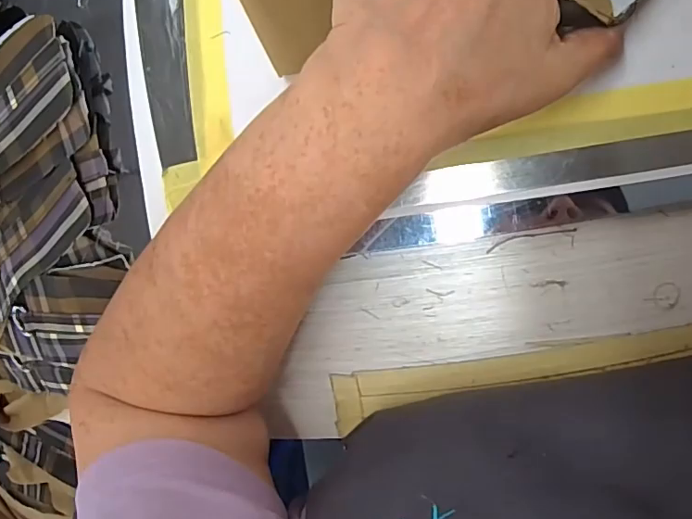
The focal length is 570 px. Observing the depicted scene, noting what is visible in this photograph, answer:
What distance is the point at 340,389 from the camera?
12.71 inches

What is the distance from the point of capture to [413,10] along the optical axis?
0.181m

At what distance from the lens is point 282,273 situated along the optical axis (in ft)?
0.744

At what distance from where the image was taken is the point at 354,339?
314 mm

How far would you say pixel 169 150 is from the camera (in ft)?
0.985

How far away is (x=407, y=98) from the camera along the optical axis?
0.189 m

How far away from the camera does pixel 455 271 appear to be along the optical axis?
0.288 meters

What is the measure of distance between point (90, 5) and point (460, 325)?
0.951 ft

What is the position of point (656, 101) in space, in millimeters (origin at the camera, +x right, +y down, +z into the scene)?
(138, -69, 220)

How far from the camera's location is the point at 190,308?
23.7 centimetres

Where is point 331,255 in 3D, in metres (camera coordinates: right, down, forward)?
(-0.006, -0.002, 0.225)

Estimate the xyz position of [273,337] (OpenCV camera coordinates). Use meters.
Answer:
(-0.034, 0.036, 0.260)

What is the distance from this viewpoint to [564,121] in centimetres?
23.4
